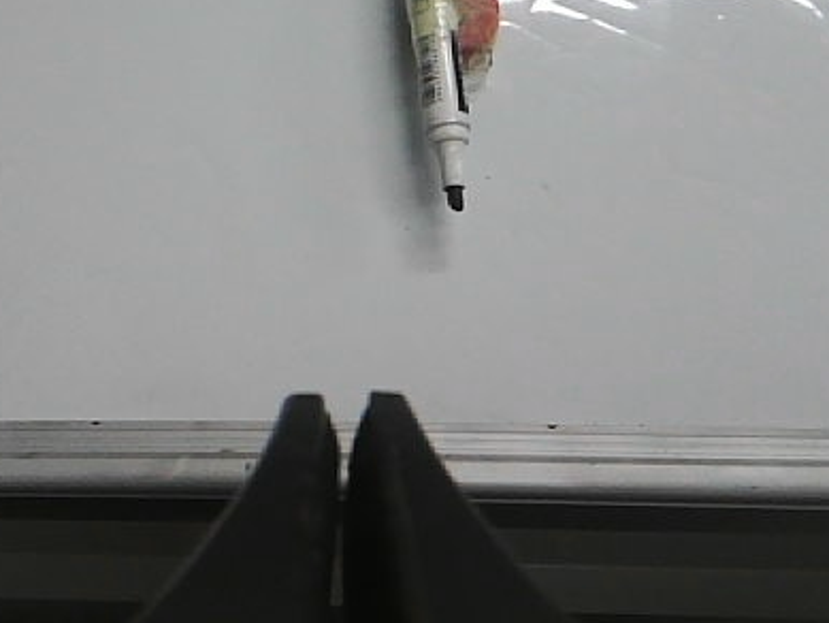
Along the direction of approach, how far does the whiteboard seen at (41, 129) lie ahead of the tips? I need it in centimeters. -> 24.0 centimeters
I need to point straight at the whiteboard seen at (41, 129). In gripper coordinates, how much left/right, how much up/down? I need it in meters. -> left: 0.098 meters / down: 0.039 meters
